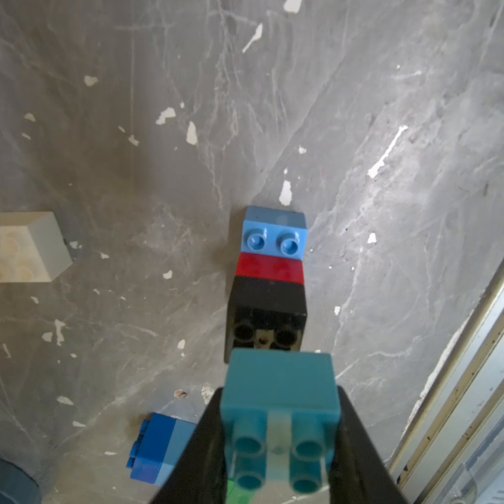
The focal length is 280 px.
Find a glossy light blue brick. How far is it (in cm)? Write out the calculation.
Location: (274, 229)
Endpoints: (242, 228), (307, 237)
Size in pixels = sqrt((307 - 242)^2 + (237 - 228)^2) = 66 px
Real size ≈ 3.1 cm
Distance from the camera = focal length * real size / size in pixels = 280 * 3.1 / 66 = 13.2 cm
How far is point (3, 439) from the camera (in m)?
0.253
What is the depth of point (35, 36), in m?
0.120
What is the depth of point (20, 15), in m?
0.117
